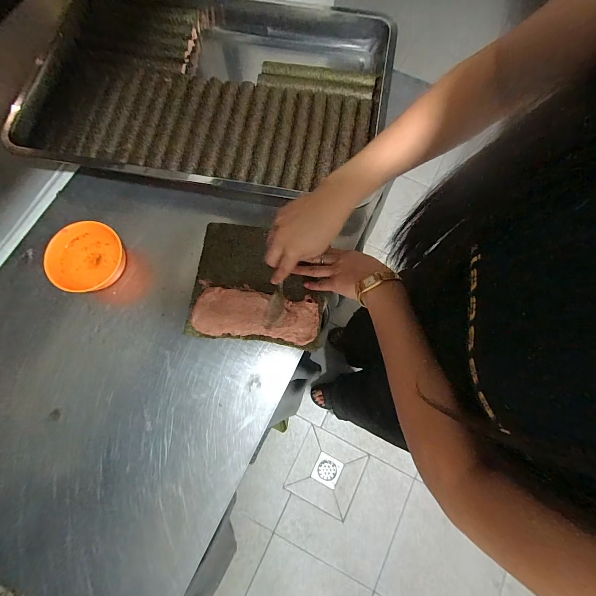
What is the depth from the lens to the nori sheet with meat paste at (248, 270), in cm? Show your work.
Edge pixels: (195, 279), (329, 309)
Physical size parallel to the image plane ≈ 21.1 cm
Apparent size = √((329 − 195)² + (309 − 279)²) = 137 px
Focal length ≈ 300 px
Depth = focal length × physical size ÷ apparent size = 300 × 21.1 ÷ 137 = 46.2 cm
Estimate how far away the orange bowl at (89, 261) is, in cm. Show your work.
Edge pixels: (42, 259), (126, 259)
Physical size parallel to the image plane ≈ 12.5 cm
Apparent size = 126 − 42 = 84 px
Depth = focal length × physical size ÷ apparent size = 300 × 12.5 ÷ 84 = 44.6 cm
